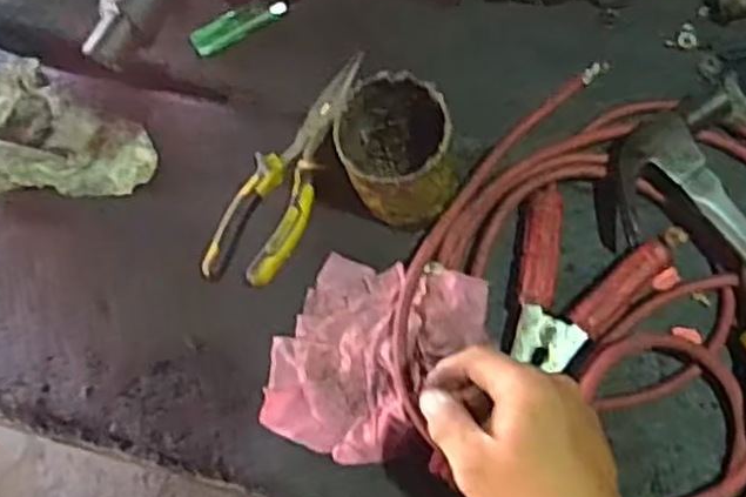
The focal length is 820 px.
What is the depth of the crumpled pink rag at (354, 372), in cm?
59.2
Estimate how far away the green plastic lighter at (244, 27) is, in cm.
66.7
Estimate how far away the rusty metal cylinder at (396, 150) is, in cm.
58.4
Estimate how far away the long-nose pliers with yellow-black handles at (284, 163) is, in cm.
63.5
